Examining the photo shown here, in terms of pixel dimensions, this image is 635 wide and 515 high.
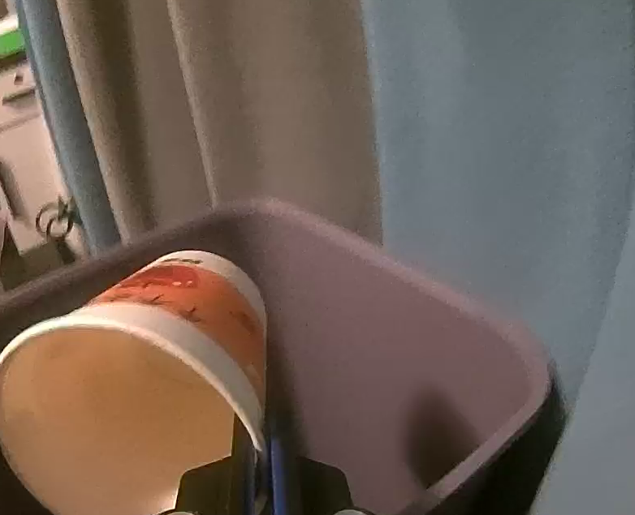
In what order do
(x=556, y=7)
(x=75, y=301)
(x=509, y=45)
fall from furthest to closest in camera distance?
1. (x=75, y=301)
2. (x=509, y=45)
3. (x=556, y=7)

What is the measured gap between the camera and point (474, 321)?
0.202 metres

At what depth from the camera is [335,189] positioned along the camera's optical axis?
291 millimetres

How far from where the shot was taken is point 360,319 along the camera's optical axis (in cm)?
27.4

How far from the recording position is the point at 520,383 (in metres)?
0.179

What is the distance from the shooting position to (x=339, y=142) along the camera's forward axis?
27.4 centimetres

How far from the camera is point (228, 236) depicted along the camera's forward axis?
1.049 feet

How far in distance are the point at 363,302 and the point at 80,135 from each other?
1.092ft

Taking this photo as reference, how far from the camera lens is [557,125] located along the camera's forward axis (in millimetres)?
139

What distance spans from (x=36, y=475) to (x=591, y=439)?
167 mm

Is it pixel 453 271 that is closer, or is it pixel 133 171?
pixel 453 271

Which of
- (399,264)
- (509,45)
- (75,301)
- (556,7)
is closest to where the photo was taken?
(556,7)

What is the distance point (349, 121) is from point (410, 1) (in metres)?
0.098

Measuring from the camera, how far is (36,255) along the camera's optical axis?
3.834 feet

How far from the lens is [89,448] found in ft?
0.409

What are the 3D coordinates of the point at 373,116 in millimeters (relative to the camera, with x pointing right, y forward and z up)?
(31, 257, 75)

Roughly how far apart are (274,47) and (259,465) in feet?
0.733

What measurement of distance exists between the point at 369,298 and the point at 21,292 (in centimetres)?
19.5

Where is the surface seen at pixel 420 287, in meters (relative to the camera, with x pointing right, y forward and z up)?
(0.047, 0.226, -0.013)

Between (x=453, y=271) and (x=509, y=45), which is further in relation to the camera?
(x=453, y=271)

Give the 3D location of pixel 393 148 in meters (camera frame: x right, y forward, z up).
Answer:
(0.036, 0.230, 0.051)

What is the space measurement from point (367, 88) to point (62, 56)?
30.6 cm

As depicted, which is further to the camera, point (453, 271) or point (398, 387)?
point (398, 387)
